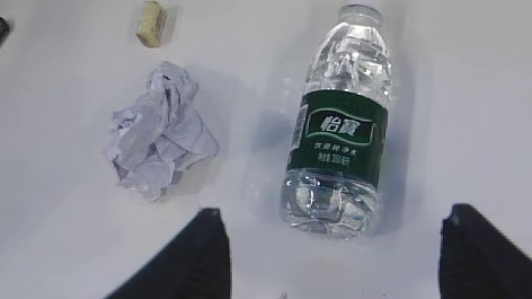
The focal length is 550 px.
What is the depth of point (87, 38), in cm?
47.7
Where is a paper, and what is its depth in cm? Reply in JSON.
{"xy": [159, 135], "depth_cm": 37.4}
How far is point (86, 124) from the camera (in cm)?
44.1
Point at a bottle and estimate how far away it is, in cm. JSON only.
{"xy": [329, 198], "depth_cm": 32.9}
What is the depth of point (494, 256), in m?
0.093
